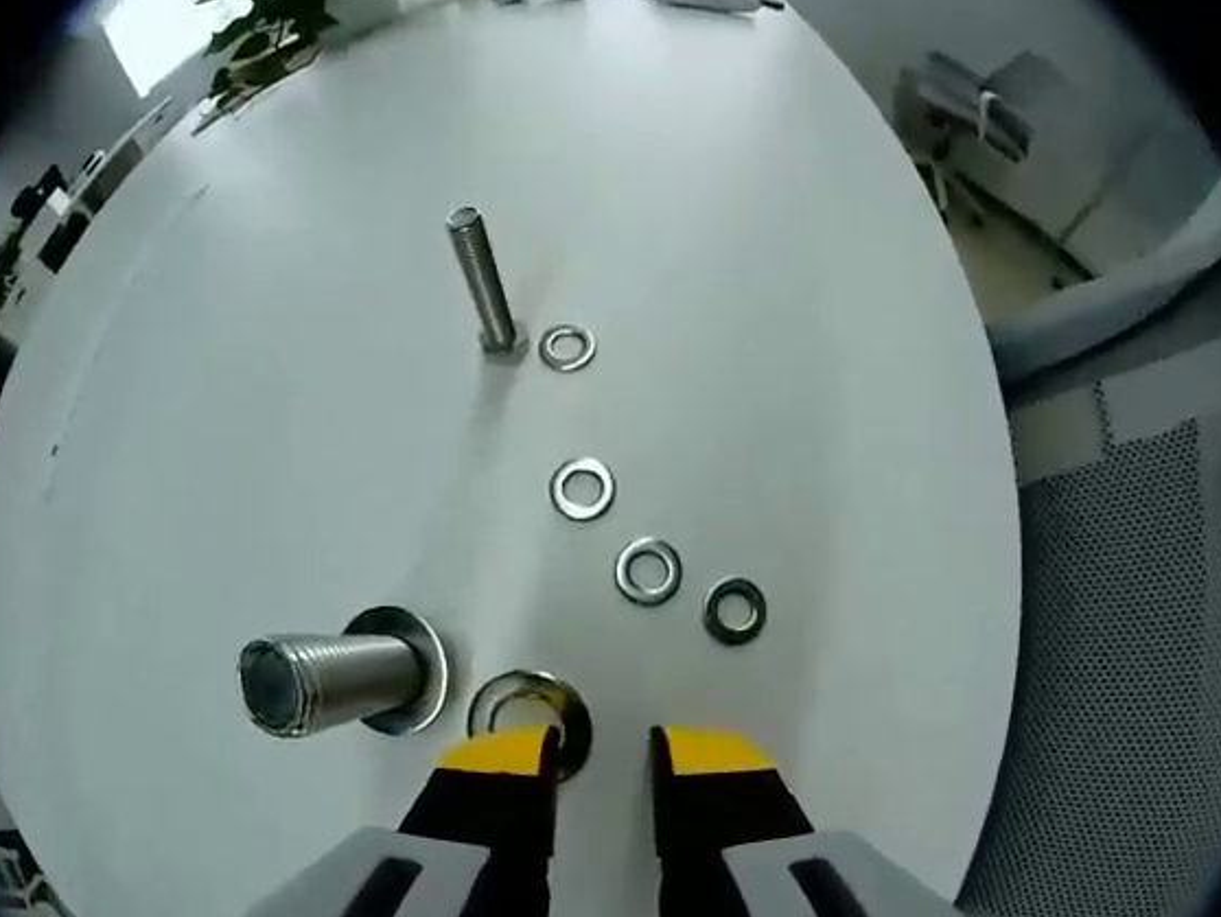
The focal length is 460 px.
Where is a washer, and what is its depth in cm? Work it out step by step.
Pixel: (646, 596)
Edge pixels: (648, 537), (648, 605)
Apparent span = 605 - 537 = 68 px
True span ≈ 2.0 cm
Distance = focal length * true span / apparent span = 460 * 2.0 / 68 = 13.5 cm
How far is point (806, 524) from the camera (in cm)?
13.7
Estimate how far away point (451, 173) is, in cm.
17.9
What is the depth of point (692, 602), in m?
0.13
